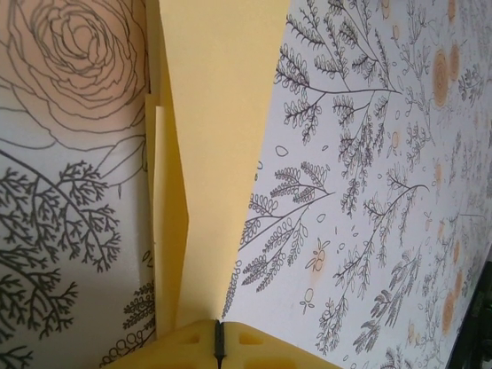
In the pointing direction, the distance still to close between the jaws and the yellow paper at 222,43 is 0.9 in.
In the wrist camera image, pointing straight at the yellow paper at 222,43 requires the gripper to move up.
